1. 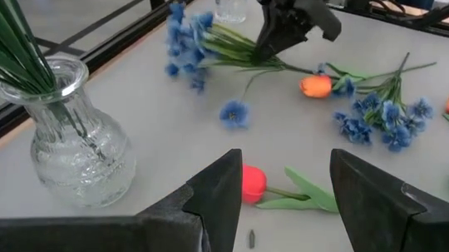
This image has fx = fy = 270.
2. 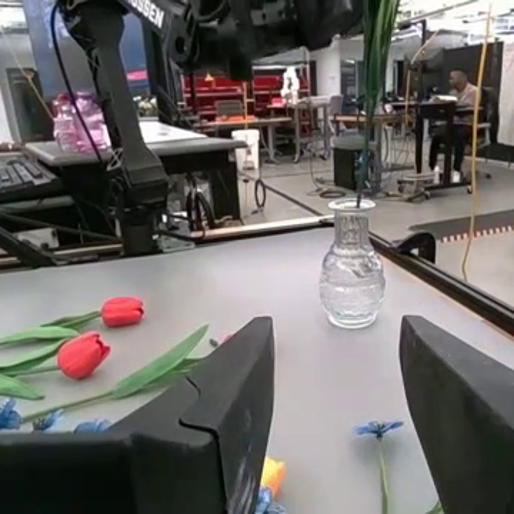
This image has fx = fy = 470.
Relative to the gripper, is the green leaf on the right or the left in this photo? Left.
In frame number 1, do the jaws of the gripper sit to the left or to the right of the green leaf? Left.
